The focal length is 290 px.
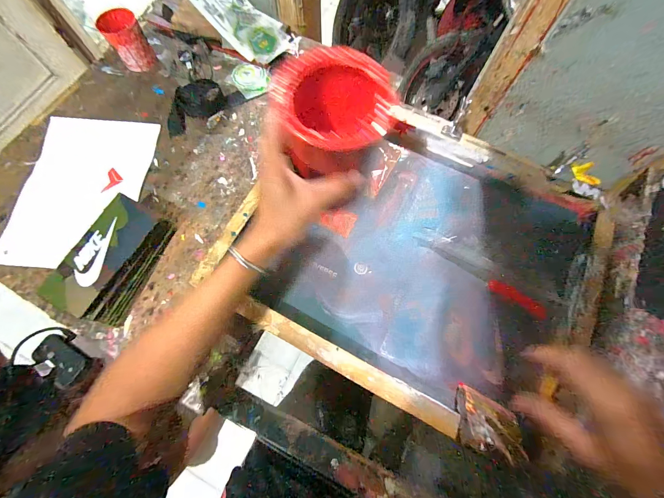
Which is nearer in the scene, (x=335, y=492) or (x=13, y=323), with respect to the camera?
(x=335, y=492)

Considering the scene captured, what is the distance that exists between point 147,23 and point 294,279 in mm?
698

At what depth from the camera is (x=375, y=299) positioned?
0.458 m

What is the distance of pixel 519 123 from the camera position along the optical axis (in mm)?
599

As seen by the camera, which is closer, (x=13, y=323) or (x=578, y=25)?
(x=578, y=25)

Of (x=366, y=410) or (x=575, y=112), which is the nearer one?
(x=366, y=410)

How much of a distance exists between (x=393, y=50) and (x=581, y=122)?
982mm

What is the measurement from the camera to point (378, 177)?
53.2 cm

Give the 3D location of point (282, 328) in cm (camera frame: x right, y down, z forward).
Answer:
(-7.1, 11.3, 40.8)

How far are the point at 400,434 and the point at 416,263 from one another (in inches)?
10.01

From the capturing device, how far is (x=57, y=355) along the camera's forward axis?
50.2 cm

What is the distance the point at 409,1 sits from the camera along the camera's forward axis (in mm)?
1168

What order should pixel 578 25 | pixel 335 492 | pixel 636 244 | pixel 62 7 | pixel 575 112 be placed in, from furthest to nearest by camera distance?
1. pixel 62 7
2. pixel 575 112
3. pixel 636 244
4. pixel 578 25
5. pixel 335 492

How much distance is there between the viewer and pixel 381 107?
20.75 inches

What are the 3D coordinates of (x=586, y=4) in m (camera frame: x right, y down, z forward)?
(0.366, -0.352, 0.412)

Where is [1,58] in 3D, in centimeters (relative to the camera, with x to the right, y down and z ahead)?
(-125.0, -72.1, 108.0)

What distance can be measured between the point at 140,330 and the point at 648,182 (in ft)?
3.122

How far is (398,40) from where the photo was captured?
4.075 feet

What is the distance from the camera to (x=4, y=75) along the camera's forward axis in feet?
3.623

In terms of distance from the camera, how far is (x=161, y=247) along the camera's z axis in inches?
18.66

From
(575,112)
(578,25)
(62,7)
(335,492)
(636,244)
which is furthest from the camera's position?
(62,7)

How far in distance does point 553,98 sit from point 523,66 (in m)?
0.089

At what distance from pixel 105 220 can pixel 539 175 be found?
2.368 feet
